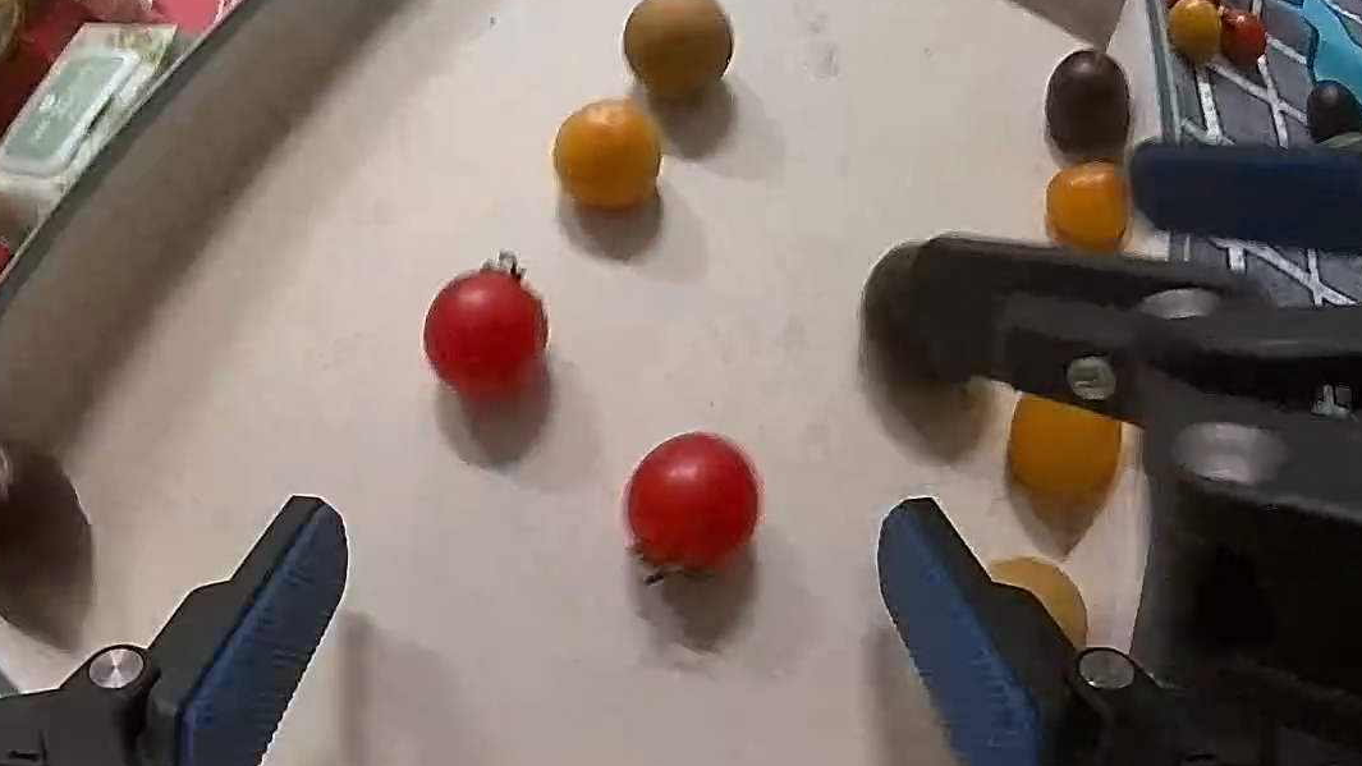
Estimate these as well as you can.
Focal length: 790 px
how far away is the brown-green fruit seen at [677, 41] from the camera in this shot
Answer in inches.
6.5
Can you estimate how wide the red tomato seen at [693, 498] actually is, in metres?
0.022
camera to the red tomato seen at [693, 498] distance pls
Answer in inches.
4.6
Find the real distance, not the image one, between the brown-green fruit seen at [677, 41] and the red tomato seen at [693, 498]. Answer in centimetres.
9.9
